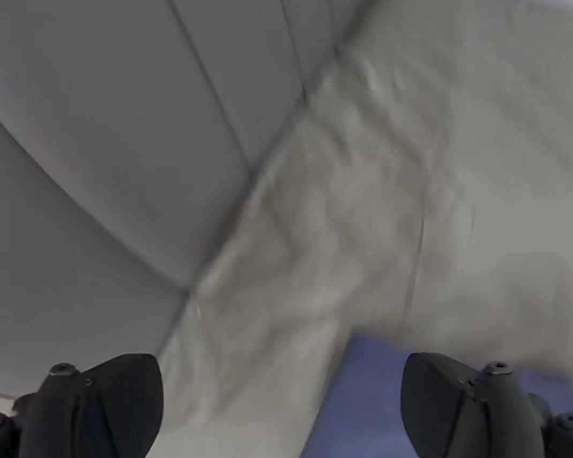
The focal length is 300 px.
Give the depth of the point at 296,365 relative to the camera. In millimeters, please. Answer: The point at 296,365 sits about 253 millimeters away.
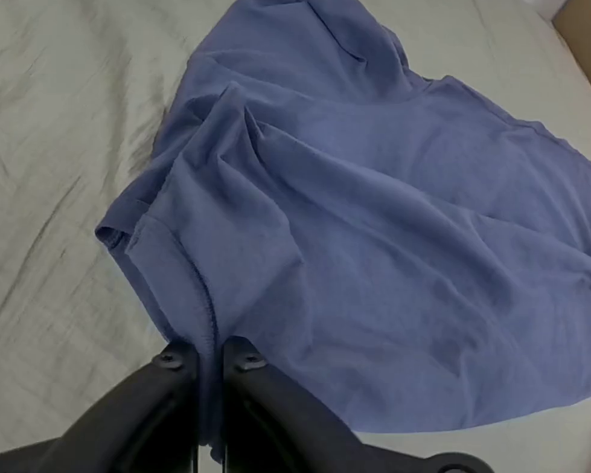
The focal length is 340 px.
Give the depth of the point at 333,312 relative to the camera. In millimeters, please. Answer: The point at 333,312 sits about 180 millimeters away.
